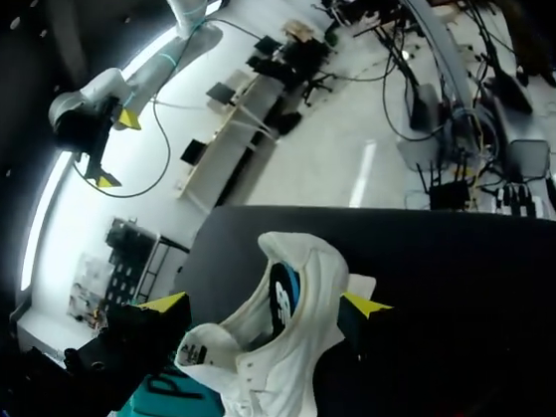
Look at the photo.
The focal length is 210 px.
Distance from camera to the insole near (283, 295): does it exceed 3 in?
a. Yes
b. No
a
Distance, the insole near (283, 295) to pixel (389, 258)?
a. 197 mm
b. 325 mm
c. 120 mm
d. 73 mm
c
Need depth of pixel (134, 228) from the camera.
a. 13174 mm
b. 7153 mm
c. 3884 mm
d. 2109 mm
d
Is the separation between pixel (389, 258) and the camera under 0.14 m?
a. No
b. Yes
a
